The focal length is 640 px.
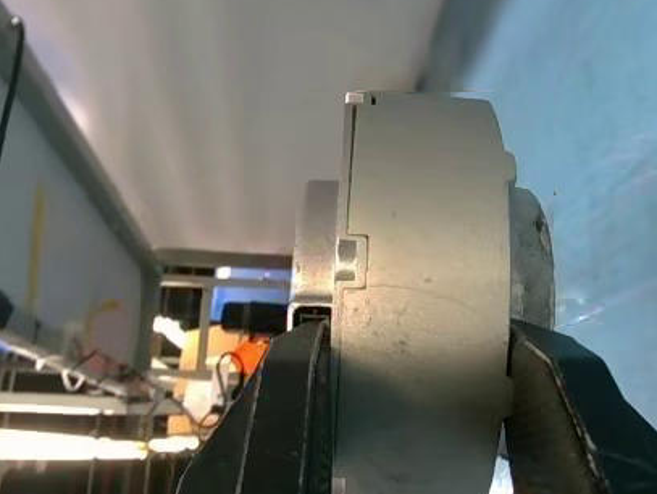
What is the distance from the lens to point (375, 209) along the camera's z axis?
0.09 m

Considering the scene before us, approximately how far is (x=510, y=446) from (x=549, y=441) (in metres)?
0.02

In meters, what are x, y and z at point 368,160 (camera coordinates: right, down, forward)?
(0.006, -0.013, 0.099)

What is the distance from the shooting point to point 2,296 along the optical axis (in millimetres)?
585

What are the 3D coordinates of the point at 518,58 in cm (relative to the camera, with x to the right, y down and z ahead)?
(11.2, -11.0, 37.5)

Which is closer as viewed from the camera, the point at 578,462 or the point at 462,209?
the point at 578,462

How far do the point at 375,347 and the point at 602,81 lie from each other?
8.60 inches

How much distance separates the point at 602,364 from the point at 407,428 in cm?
2.8

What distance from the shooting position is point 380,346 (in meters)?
0.09

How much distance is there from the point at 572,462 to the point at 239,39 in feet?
2.17

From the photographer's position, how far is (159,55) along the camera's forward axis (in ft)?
2.30

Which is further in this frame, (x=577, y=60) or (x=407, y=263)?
(x=577, y=60)

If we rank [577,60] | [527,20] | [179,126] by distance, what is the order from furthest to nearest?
[179,126]
[527,20]
[577,60]

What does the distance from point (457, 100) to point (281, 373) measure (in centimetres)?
5.6

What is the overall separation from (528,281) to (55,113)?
0.72 metres

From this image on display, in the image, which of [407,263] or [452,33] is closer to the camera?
[407,263]

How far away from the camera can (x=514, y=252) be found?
100 millimetres

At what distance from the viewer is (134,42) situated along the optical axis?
68.2 cm

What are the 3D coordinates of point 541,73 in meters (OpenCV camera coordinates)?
(0.112, -0.090, 0.335)

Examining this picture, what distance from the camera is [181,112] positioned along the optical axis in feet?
2.67

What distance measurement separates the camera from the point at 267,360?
3.18 inches

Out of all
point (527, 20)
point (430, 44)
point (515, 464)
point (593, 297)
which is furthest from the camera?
point (430, 44)

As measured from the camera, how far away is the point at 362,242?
0.301 feet
